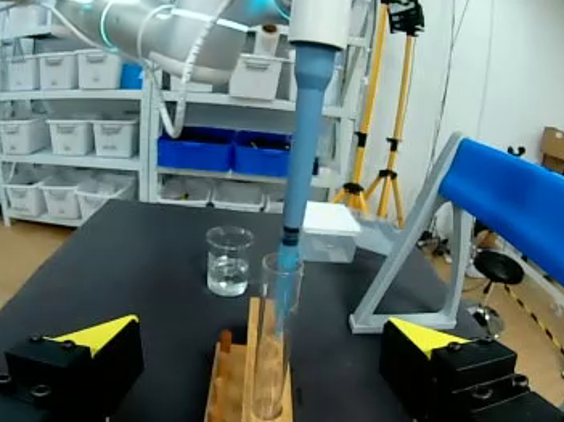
Along the camera's viewing axis, the spot at [235, 212] is 75 centimeters out.
Of the spot at [89, 211] and the spot at [519, 74], the one with the larger depth is the spot at [519, 74].
The distance between the lens and the spot at [442, 74] is 226 centimeters.
